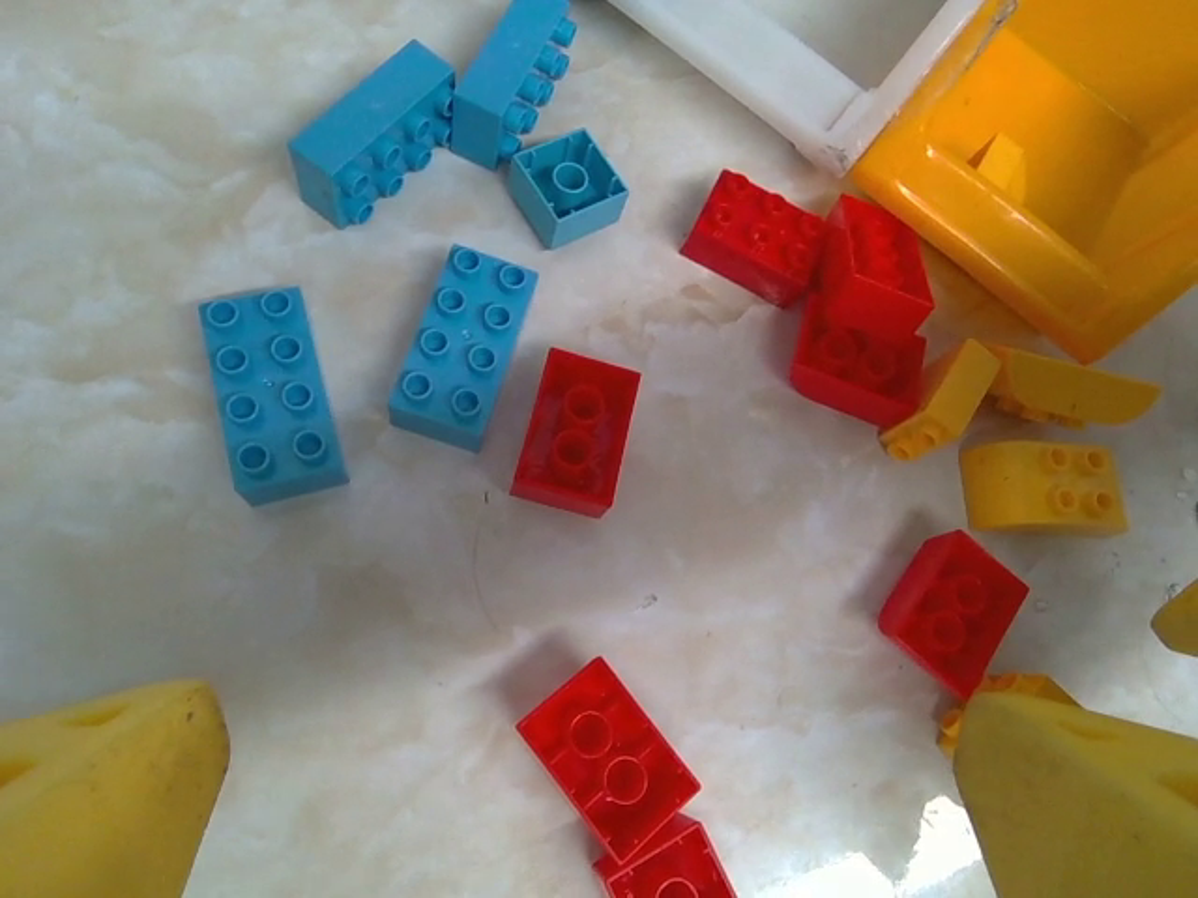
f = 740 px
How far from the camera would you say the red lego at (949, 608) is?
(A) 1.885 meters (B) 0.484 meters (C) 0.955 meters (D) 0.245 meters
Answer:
D
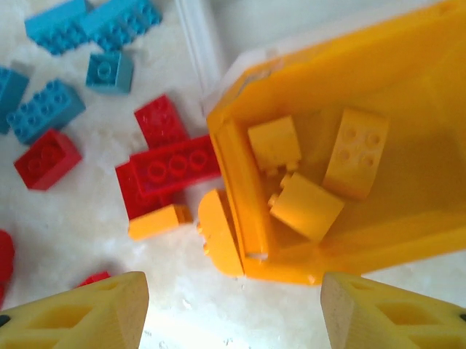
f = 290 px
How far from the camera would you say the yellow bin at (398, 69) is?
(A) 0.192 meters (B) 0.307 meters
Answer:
A
